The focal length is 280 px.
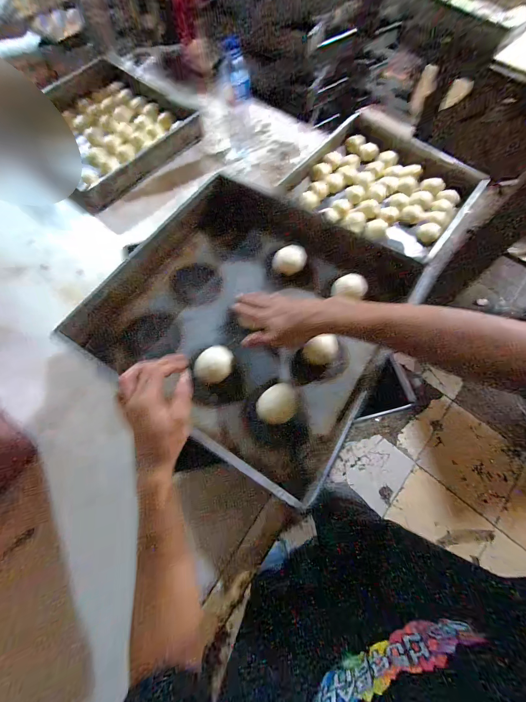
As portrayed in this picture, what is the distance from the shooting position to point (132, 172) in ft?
2.524

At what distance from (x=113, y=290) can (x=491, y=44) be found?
73.08 inches

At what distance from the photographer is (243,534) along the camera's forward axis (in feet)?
1.516

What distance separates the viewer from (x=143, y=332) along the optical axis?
1.393 ft

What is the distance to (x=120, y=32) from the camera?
1349 millimetres

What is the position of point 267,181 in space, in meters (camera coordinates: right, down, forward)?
(0.013, -0.496, 0.811)

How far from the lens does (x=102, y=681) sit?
0.419m

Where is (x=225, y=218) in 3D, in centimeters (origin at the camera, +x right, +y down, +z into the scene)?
(-6.7, -23.7, 49.3)

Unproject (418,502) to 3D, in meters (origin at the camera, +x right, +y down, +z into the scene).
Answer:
(0.728, 0.712, 1.295)

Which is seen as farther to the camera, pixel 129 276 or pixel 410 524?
pixel 410 524

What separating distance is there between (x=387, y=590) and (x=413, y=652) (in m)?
0.147

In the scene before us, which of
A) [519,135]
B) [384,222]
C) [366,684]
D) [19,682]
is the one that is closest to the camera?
[366,684]

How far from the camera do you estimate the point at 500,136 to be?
123.2 centimetres

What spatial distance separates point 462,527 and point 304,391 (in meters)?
1.331

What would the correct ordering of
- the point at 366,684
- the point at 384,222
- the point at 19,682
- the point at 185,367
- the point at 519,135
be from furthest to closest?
1. the point at 519,135
2. the point at 384,222
3. the point at 19,682
4. the point at 185,367
5. the point at 366,684

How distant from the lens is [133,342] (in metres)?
0.415

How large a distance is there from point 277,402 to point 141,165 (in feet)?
2.610

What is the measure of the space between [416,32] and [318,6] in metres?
0.742

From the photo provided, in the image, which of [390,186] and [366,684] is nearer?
[366,684]

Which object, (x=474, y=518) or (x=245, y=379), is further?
(x=474, y=518)

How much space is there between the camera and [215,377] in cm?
40.3

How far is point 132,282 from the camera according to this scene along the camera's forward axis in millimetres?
422

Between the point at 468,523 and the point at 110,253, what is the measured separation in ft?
5.554
